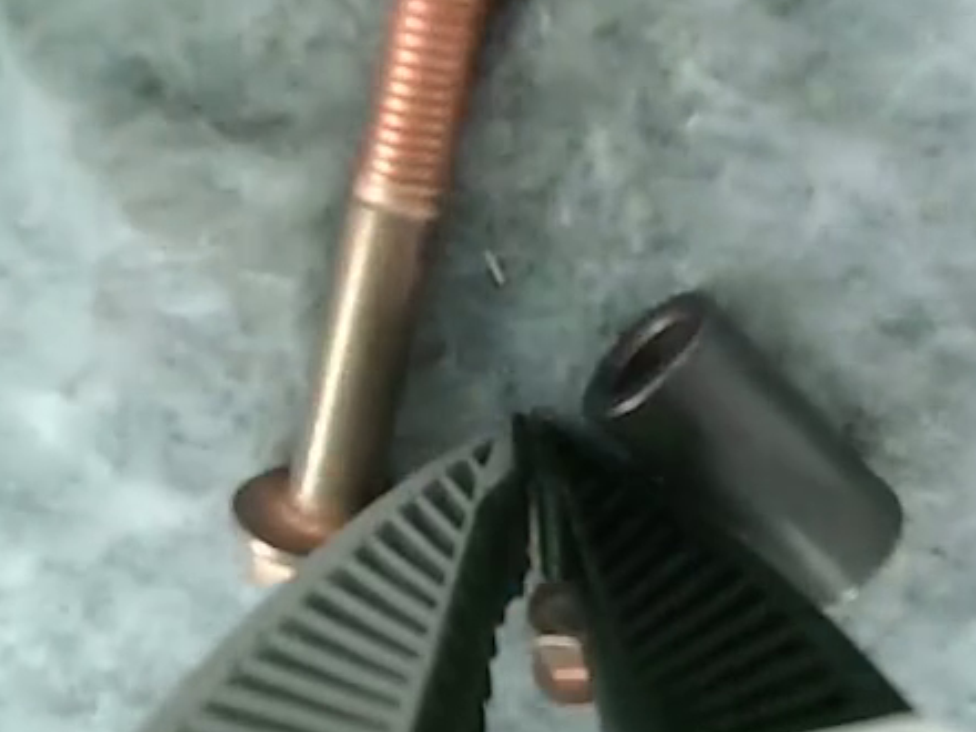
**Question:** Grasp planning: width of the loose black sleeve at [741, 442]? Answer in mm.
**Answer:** 16

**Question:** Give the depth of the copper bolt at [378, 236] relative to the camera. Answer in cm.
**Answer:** 10.1

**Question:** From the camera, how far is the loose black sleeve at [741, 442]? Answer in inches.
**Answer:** 4.1

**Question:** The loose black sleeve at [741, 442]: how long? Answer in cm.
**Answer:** 3.8

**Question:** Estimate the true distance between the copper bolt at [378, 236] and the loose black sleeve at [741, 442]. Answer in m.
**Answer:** 0.043

